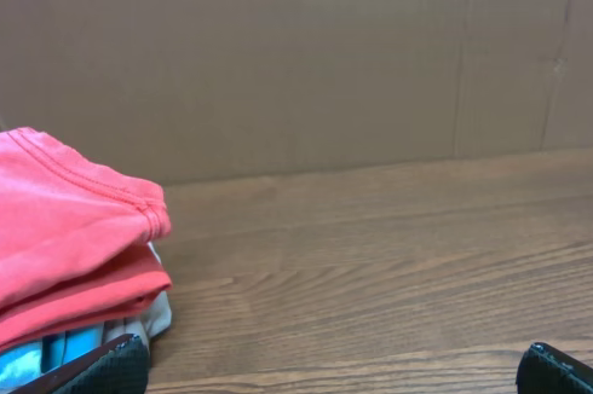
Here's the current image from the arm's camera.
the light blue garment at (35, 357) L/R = left
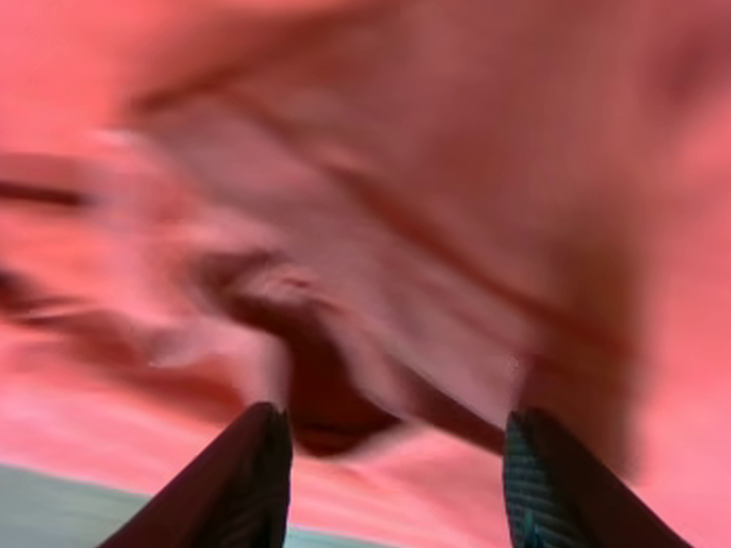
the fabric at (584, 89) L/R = right
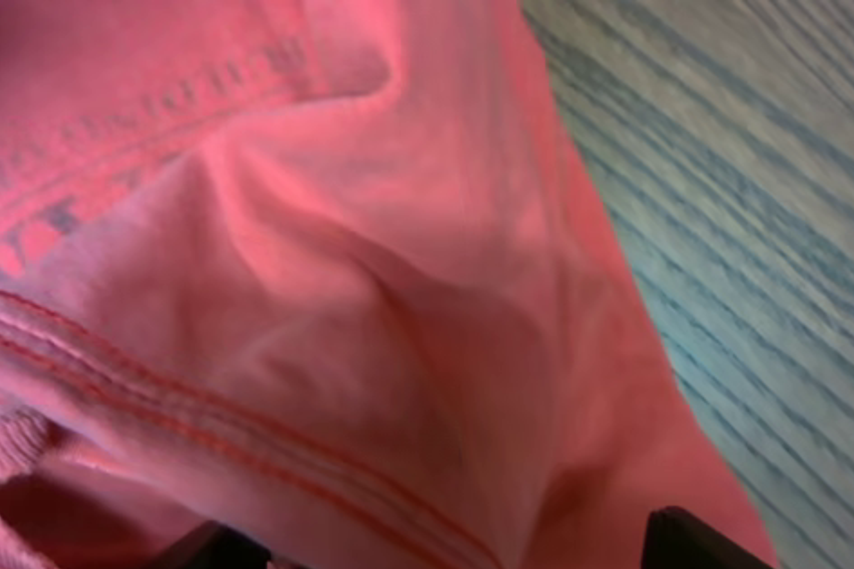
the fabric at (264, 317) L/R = left
